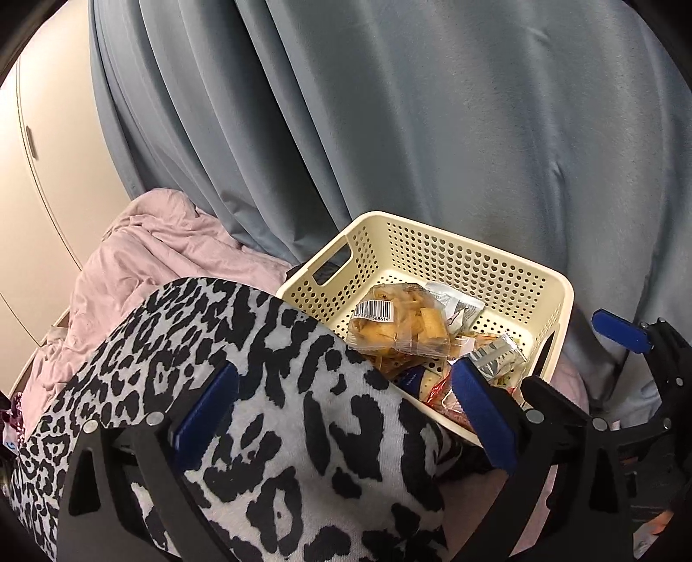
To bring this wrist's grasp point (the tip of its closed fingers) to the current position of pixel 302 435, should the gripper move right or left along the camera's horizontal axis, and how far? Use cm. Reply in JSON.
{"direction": "left", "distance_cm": 2.7}

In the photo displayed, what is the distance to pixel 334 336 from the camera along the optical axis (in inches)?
8.22

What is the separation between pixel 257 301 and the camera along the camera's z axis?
0.255 m

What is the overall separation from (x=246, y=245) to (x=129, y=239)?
1.378ft

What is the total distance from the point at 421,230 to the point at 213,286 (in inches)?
10.38

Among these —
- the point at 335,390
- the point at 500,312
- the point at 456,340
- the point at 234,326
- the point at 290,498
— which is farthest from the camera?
the point at 500,312

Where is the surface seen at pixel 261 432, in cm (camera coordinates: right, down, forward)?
(-5.6, 9.8, 15.2)

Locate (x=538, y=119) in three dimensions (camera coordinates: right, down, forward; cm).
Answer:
(20.9, -17.9, 18.7)

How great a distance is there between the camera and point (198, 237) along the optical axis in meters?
0.695

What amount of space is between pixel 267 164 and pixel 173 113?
1.155 feet

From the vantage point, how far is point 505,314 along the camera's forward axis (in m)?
0.304

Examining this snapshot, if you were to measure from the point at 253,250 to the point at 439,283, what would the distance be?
20.49 inches

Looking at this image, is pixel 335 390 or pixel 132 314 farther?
pixel 132 314

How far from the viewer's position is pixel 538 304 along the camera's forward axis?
0.831 ft

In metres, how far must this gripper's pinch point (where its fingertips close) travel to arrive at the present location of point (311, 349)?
0.077

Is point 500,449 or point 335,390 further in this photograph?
point 335,390

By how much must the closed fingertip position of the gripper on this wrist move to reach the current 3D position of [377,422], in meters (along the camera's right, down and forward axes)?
(0.021, 0.052, 0.020)

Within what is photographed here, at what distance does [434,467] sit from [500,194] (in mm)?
278

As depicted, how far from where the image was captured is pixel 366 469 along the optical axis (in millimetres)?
127

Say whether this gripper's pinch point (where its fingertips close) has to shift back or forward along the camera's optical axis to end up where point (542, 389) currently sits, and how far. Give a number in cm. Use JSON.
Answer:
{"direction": "back", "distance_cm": 3.1}

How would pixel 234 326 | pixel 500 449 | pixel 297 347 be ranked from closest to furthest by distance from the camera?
pixel 500 449 → pixel 297 347 → pixel 234 326

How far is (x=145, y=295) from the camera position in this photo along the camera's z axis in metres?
0.534

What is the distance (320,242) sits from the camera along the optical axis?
0.477 meters

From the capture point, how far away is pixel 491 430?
2.75 inches

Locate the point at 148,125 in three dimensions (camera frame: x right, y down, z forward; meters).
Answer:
(-0.583, -0.474, 0.518)

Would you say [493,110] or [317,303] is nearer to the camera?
[493,110]

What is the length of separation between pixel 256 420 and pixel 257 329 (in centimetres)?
8.8
